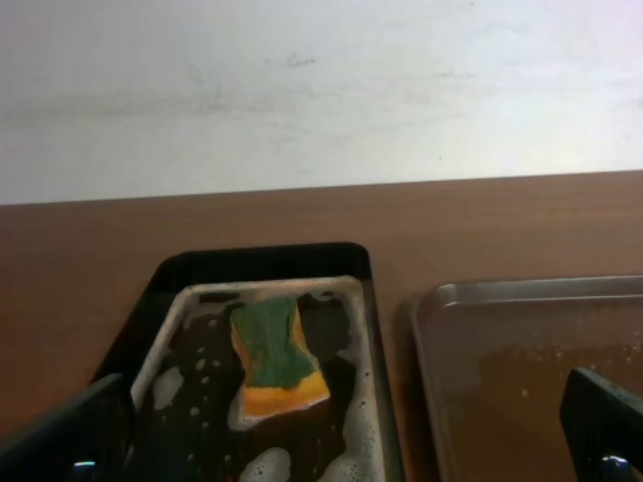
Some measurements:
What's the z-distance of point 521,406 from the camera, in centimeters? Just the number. 27.6
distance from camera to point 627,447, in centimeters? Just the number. 6.9
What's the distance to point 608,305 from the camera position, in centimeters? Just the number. 35.3
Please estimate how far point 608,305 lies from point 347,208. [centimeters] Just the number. 31.1
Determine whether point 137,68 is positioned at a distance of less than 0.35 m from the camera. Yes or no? No.
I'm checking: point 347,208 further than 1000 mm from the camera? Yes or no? No.
